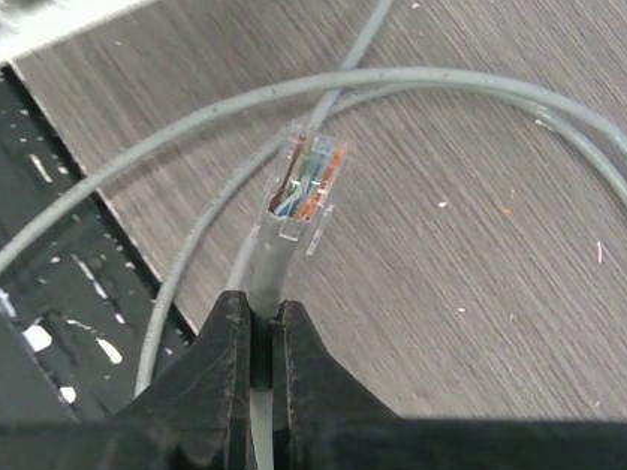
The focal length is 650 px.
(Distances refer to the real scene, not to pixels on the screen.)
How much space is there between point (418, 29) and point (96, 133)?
159 mm

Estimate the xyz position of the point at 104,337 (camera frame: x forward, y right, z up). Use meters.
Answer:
(0.292, -0.096, -0.047)

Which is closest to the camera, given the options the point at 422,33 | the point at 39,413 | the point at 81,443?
the point at 81,443

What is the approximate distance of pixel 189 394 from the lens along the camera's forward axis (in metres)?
0.086

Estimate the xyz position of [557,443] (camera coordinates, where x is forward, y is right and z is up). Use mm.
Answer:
(35, 13, -11)

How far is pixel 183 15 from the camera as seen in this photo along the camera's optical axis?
0.301 meters

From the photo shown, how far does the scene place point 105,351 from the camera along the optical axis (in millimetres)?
292

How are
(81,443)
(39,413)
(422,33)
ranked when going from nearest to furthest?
(81,443) → (39,413) → (422,33)

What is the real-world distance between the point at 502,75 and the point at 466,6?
37 mm

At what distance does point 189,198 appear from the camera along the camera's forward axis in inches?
11.74

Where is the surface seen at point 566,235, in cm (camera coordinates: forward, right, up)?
(30.8, 11.8, 0.0)

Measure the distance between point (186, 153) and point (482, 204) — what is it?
140mm

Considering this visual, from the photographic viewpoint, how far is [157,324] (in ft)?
0.943

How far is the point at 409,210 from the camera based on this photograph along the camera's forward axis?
0.304 m

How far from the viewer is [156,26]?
0.300 metres

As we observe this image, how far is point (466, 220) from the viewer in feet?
1.002

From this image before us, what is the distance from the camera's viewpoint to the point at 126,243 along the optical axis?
29.8 centimetres

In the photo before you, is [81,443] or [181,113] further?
[181,113]

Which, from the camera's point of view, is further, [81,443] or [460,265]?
[460,265]

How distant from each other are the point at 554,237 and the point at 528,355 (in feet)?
0.185

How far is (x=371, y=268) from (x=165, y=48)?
14.1 cm

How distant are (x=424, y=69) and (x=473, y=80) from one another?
2.4 centimetres

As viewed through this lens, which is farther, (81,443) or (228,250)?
(228,250)
